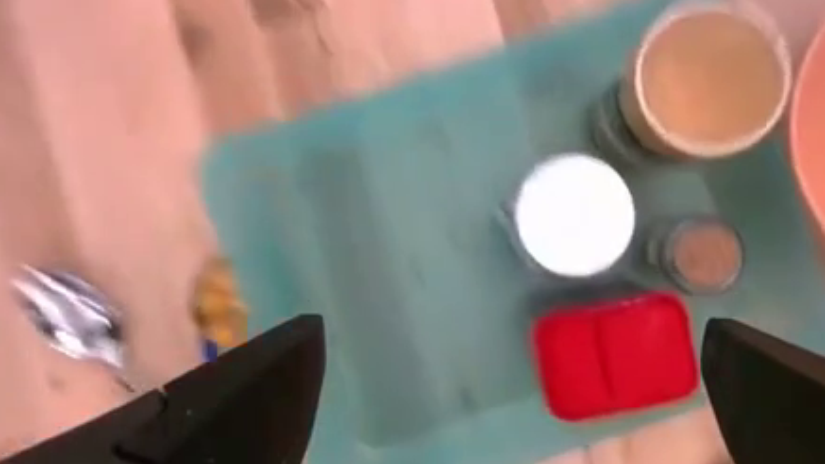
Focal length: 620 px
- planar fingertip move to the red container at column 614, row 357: Right by 0.053 metres and down by 0.082 metres
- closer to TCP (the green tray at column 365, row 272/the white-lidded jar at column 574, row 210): The white-lidded jar
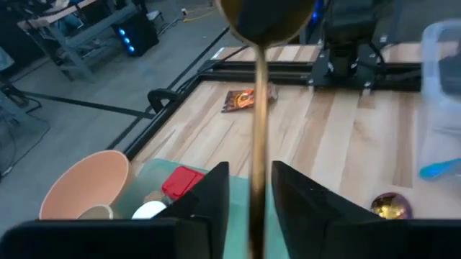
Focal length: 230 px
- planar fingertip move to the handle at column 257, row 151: Right by 0.001 metres and up by 0.014 metres
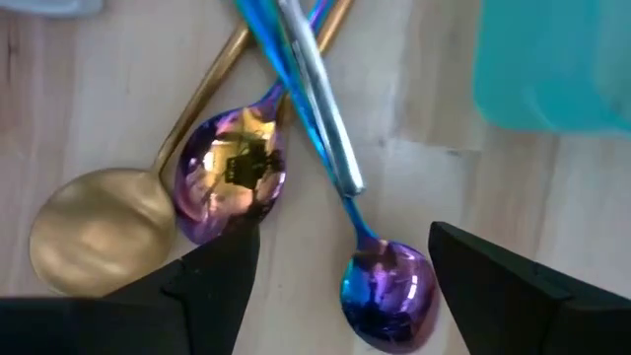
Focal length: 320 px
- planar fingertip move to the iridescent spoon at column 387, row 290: Right by 0.018 metres and down by 0.032 metres
